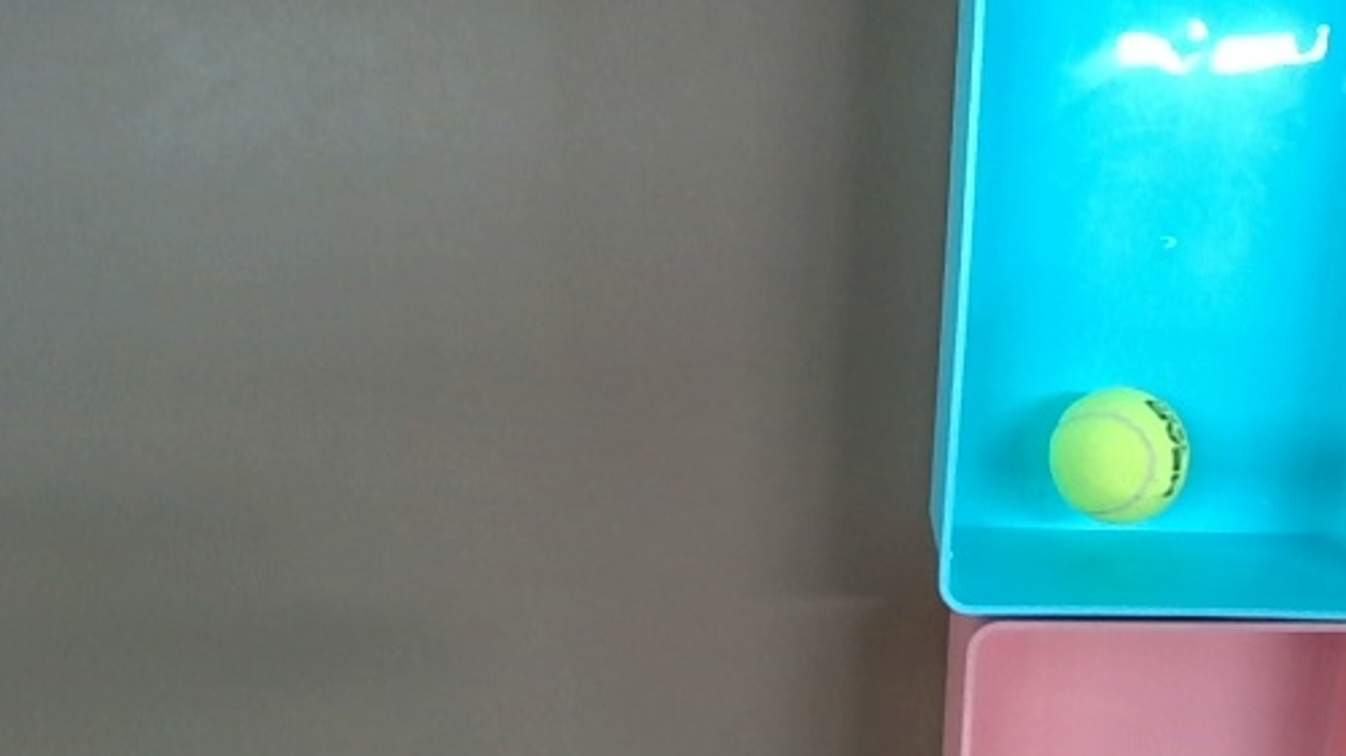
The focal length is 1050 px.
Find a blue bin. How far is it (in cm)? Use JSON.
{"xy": [1263, 68], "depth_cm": 50.3}
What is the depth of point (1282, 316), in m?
0.532
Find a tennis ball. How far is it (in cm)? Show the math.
Location: (1118, 439)
Opposite edges: (1051, 456), (1188, 456)
Size in the image = 1188 − 1051 = 137 px
Physical size ≈ 6.4 cm
Distance = focal length × physical size / size in the image = 1050 × 6.4 / 137 = 49.1 cm
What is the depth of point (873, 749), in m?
0.582
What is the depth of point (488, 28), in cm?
49.2
